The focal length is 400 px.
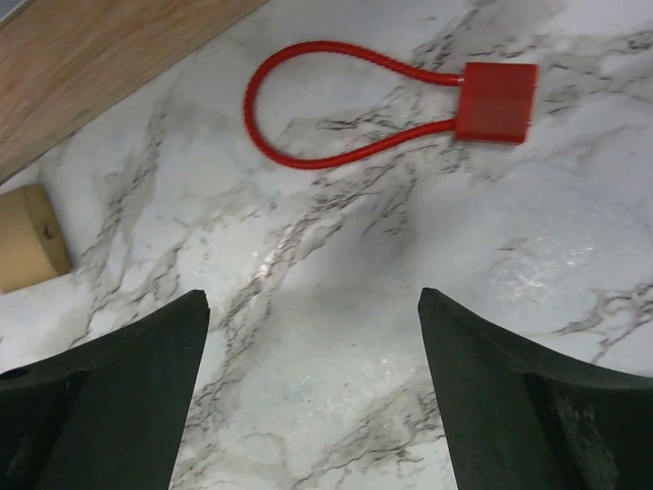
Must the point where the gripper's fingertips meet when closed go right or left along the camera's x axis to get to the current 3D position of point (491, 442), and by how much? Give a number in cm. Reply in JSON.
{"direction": "right", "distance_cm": 4.1}

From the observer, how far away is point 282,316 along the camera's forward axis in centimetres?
22.5

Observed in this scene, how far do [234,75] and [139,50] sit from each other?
1.98 inches

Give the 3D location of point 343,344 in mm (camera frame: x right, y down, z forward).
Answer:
(8, 54, 221)

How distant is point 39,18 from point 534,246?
0.941 ft

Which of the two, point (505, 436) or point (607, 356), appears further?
point (607, 356)

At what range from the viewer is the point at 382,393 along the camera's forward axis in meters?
0.22

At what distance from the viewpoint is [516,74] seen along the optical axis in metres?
0.17

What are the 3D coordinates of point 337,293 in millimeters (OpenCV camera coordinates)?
(4, 25, 218)

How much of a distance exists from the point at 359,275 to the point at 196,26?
0.15 meters

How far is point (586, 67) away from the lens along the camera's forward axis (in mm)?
181

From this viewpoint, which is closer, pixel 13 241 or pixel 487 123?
pixel 487 123

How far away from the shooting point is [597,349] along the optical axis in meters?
0.20

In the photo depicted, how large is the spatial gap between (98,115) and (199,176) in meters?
0.07

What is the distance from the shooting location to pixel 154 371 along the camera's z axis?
0.10 metres

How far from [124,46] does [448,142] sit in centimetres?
17.5

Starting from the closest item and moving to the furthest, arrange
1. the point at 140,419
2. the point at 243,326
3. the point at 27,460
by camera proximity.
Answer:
1. the point at 27,460
2. the point at 140,419
3. the point at 243,326

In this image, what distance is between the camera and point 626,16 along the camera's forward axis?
176 mm

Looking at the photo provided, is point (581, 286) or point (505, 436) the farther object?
point (581, 286)

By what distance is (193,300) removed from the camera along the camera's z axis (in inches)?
5.28

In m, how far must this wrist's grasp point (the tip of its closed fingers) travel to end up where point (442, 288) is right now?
0.09

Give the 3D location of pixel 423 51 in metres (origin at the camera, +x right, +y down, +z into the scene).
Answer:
(0.046, -0.095, 0.193)

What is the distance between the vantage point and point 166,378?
0.364ft

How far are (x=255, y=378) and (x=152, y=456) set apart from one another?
133mm

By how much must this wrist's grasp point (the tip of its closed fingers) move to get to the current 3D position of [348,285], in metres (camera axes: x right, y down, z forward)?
(0.016, 0.001, 0.067)

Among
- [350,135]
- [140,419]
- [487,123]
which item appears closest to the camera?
[140,419]

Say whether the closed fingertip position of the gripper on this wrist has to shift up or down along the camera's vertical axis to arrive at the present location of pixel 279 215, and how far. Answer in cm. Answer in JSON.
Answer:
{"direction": "up", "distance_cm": 3.7}
